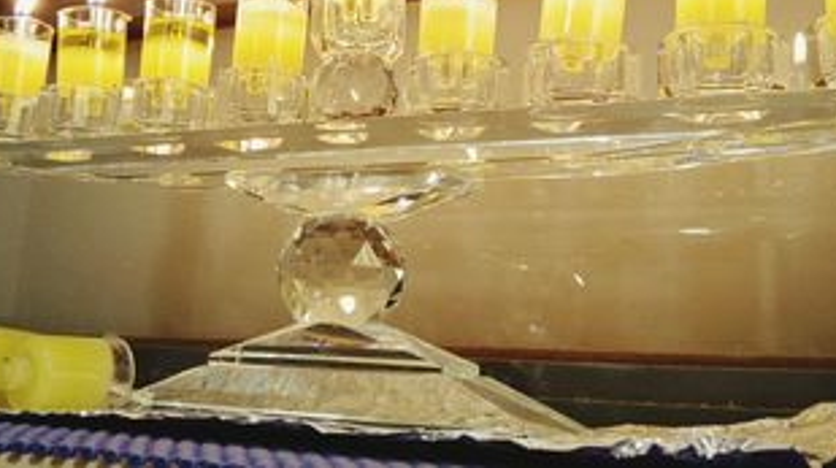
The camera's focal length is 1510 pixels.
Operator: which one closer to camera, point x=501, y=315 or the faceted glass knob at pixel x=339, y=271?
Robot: Comparing point x=501, y=315 and the faceted glass knob at pixel x=339, y=271, the smaller distance from the camera belongs to the faceted glass knob at pixel x=339, y=271.
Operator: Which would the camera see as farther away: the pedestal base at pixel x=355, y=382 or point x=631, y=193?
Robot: Out of the pedestal base at pixel x=355, y=382 and point x=631, y=193, the one further from the camera is point x=631, y=193.
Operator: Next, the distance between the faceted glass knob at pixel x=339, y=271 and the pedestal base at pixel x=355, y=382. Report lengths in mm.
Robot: In the real scene, the faceted glass knob at pixel x=339, y=271 and the pedestal base at pixel x=355, y=382 are separated by 42 mm, point to point.
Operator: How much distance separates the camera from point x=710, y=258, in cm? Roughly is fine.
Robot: The camera sees point x=710, y=258 at a depth of 54 cm.
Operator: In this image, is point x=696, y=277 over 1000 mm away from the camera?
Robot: No.
